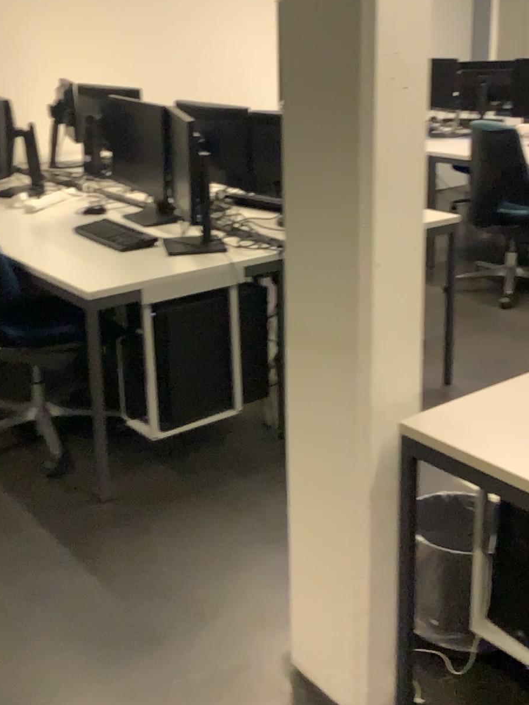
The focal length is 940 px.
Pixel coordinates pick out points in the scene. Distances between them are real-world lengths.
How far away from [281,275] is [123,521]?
1.28m

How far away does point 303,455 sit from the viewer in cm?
217

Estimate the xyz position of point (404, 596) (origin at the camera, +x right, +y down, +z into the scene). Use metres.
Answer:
(0.31, 0.54, 2.16)

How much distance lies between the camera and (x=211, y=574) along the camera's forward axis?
2752mm

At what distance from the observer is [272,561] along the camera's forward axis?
2.82 m

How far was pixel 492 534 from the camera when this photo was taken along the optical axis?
221 centimetres

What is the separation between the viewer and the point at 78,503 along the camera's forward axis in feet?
10.3

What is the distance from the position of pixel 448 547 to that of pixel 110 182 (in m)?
2.81

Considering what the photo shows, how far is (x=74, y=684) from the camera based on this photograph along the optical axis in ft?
7.61

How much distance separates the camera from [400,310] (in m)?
1.88

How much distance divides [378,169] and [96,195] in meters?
2.83

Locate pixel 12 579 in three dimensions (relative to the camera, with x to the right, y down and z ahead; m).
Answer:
(-0.72, 0.64, 2.73)

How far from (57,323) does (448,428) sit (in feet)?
6.27

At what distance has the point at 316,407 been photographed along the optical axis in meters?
2.11

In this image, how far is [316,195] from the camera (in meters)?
1.95

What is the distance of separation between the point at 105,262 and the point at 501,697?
72.3 inches

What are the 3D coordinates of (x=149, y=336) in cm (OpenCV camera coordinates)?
(-39, -5, 320)
